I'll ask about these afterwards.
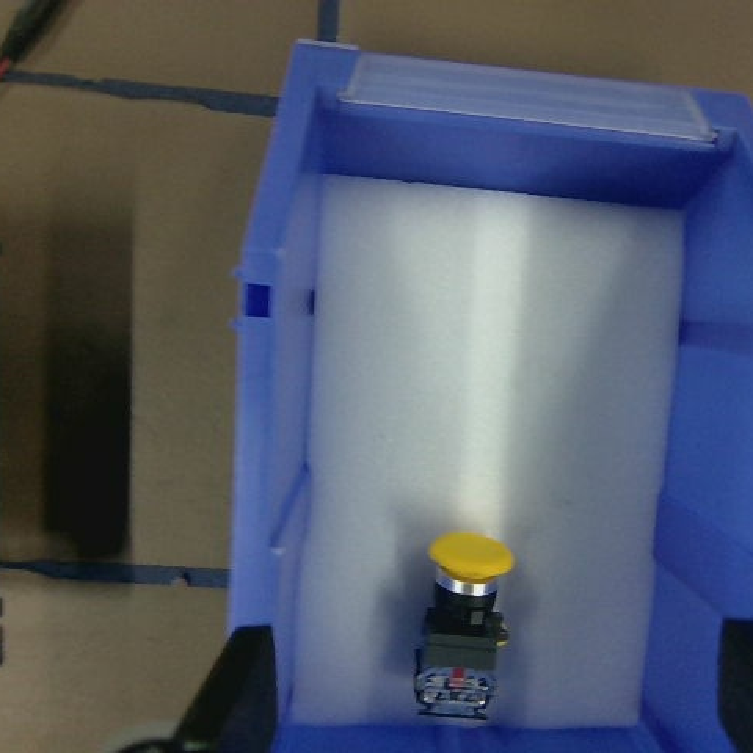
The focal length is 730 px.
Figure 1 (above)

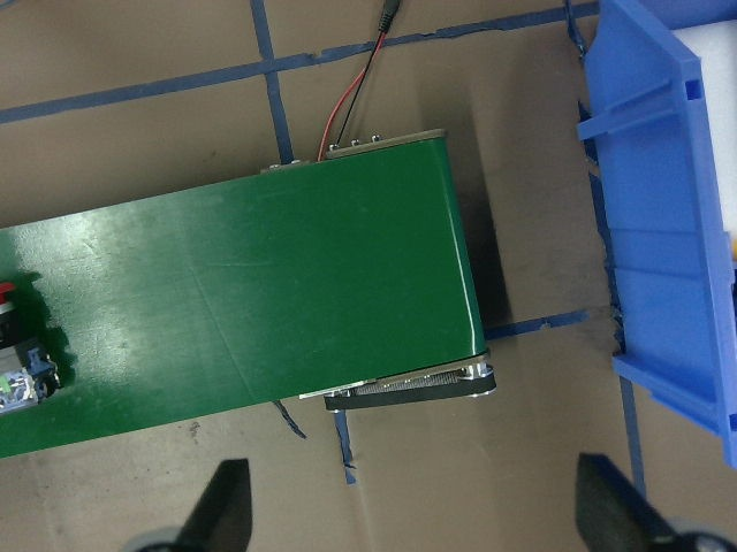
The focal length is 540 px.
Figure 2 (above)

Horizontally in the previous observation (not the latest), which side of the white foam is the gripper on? left
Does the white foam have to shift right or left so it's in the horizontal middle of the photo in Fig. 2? left
